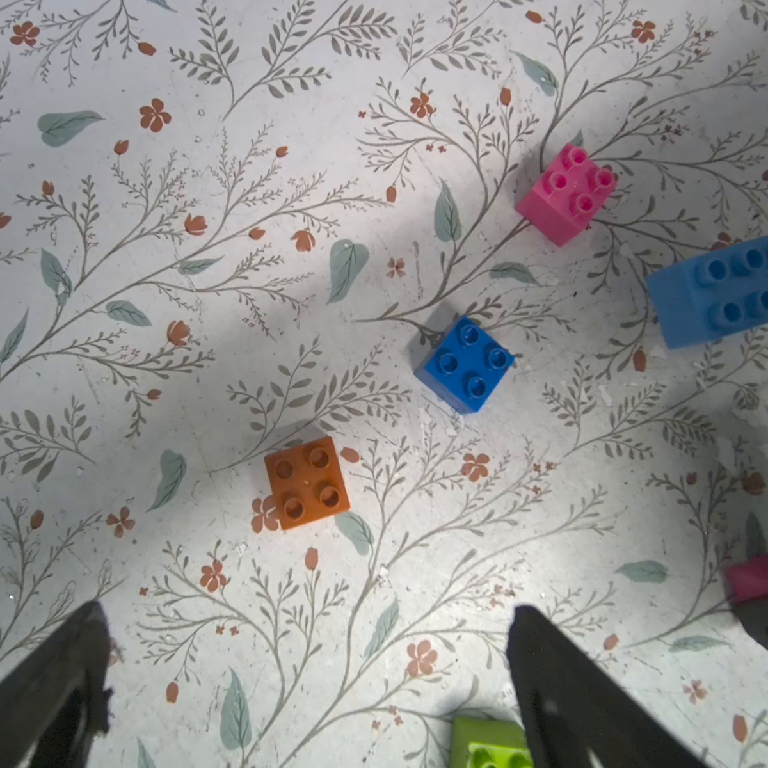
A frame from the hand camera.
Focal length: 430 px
(1) Suppose a toss meant for the light-blue bar hit the blue brick at [464, 363] instead. Did it go wide to the right or left of the target, as seen by the camera?
Solution: left
(2) Held up as a printed transparency and seen from its printed side, which side of the orange brick at [307, 482] would the blue brick at [464, 363] be on, left or right?
Solution: right
(3) For someone behind the camera facing the same way, is the loose pink brick at [567, 192] on their left-hand side?
Solution: no
(4) Does the light-blue bar lie within pixel columns 0 to width / 2?
Solution: no
